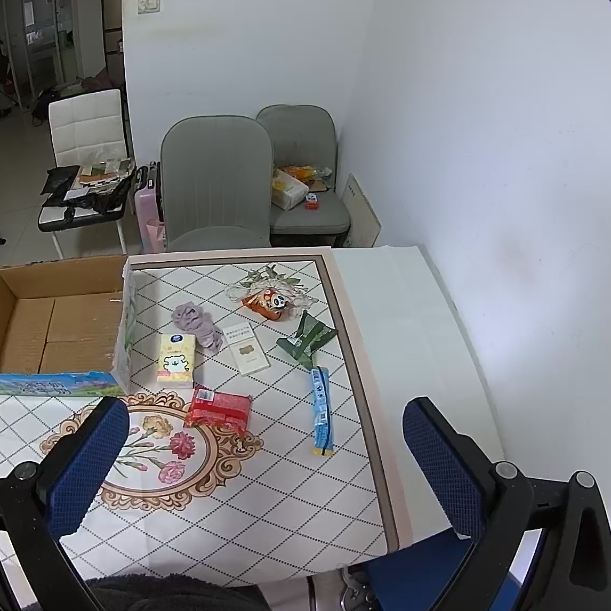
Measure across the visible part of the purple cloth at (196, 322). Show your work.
True span ≈ 12.0 cm
Endpoints: (175, 307), (224, 344)
Span in the image = sqrt((224 - 175)^2 + (344 - 307)^2) = 61 px
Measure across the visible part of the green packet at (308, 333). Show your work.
True span ≈ 9.0 cm
Endpoints: (292, 358), (318, 320)
Span in the image = sqrt((318 - 292)^2 + (358 - 320)^2) = 46 px
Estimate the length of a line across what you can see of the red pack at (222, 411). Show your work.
True span ≈ 10.2 cm
Endpoints: (190, 405), (250, 417)
Span in the image = sqrt((250 - 190)^2 + (417 - 405)^2) = 61 px
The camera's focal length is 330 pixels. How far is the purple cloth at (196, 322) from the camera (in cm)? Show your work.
Distance = focal length * true span / span in the image = 330 * 12.0 / 61 = 64.9 cm
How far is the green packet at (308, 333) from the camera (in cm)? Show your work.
Distance = focal length * true span / span in the image = 330 * 9.0 / 46 = 64.6 cm
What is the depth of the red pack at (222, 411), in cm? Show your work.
Distance = focal length * true span / span in the image = 330 * 10.2 / 61 = 55.2 cm
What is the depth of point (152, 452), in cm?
49.3
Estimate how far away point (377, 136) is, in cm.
104.2
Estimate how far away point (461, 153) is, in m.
0.65
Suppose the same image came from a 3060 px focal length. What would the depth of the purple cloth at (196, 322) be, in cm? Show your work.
Distance = focal length * true span / span in the image = 3060 * 12.0 / 61 = 602.0 cm
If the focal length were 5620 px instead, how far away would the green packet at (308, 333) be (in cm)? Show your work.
Distance = focal length * true span / span in the image = 5620 * 9.0 / 46 = 1099.6 cm
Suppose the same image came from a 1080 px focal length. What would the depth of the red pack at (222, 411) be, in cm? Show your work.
Distance = focal length * true span / span in the image = 1080 * 10.2 / 61 = 180.6 cm
